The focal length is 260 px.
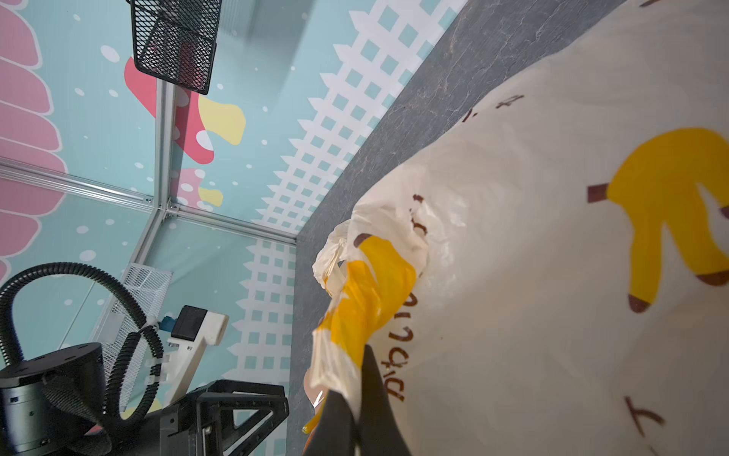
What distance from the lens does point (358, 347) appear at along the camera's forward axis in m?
0.08

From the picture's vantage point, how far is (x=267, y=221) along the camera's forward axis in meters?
0.90

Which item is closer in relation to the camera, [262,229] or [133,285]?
[133,285]

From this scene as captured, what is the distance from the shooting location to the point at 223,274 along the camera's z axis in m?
0.79

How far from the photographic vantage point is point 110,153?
2.102 feet

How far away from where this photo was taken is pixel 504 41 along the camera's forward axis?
1.126ft

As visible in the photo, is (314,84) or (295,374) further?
(295,374)

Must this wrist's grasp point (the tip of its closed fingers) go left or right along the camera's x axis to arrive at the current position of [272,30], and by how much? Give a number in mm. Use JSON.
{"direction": "left", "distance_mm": 160}

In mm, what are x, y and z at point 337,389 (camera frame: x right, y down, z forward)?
(-6, 44, 70)

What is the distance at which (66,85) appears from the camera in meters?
0.52

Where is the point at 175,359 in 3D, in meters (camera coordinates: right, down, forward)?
(-0.183, 0.132, 0.256)

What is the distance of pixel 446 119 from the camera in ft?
1.32

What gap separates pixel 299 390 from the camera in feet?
1.98

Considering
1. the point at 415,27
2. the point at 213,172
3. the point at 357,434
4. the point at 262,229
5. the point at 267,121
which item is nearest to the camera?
the point at 357,434

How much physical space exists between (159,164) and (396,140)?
591 mm

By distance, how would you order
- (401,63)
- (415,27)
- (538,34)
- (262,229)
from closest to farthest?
(538,34)
(415,27)
(401,63)
(262,229)

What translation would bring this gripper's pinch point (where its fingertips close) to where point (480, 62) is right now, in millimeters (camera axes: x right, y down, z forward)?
(180, -262, 278)

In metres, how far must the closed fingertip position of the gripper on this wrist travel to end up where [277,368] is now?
0.77

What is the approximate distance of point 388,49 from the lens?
1.691 ft

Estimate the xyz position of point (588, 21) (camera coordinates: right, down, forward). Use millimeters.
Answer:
(236, -188, 261)

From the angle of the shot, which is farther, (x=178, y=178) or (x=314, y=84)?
(x=178, y=178)

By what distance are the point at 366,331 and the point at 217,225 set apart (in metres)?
0.89

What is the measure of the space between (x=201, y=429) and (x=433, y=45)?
642mm

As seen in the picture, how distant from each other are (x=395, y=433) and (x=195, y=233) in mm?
908

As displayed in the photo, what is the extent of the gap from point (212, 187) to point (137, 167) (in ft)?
0.58

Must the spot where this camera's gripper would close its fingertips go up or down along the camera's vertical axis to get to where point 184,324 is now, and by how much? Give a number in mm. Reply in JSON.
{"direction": "down", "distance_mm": 53}

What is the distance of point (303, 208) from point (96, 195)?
0.55m
